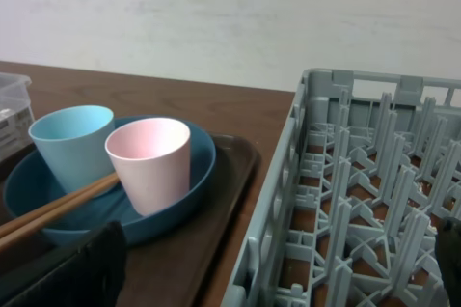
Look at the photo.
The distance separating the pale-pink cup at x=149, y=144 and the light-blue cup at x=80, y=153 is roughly 6.2 centimeters.
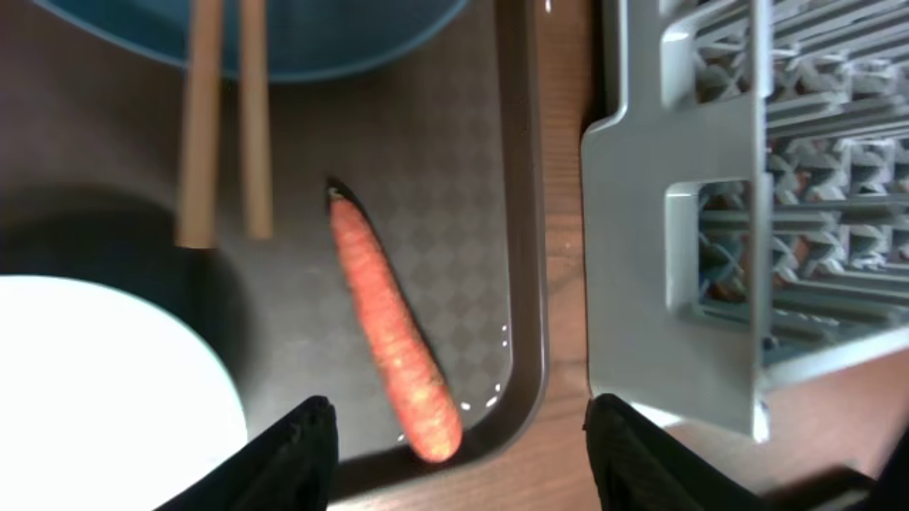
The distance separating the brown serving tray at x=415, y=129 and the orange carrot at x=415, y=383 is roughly 11.9 centimeters.
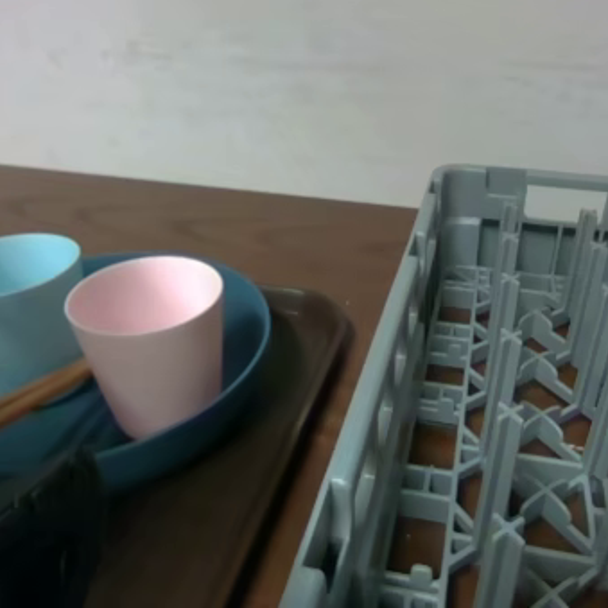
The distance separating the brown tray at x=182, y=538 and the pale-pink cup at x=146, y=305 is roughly 12.5 centimeters.
